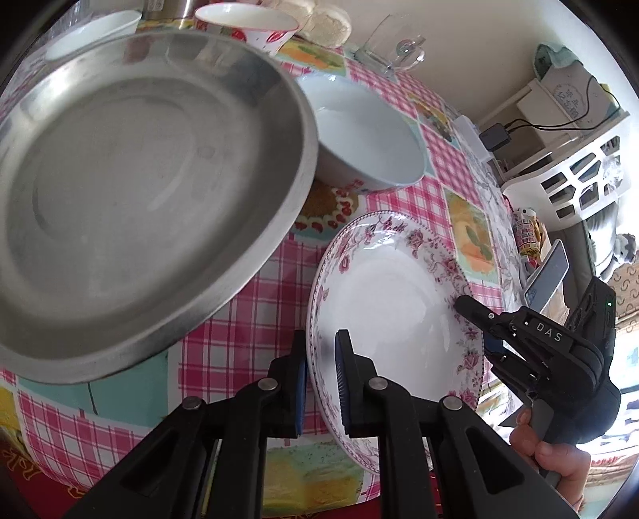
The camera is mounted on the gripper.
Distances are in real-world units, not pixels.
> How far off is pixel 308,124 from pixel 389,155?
Around 9.7 cm
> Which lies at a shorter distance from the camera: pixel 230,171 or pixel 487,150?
Pixel 230,171
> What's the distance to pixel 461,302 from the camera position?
Around 18.9 cm
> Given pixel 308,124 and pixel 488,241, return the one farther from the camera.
Pixel 488,241
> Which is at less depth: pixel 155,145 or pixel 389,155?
Pixel 155,145
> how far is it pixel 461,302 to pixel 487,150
Around 42.6 cm
